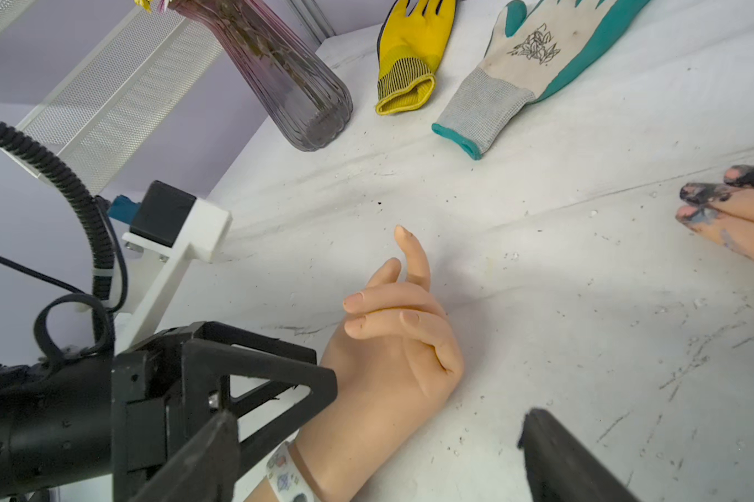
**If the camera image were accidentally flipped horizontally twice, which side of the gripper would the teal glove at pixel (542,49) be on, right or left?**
right

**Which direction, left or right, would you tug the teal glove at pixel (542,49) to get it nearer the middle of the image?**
left

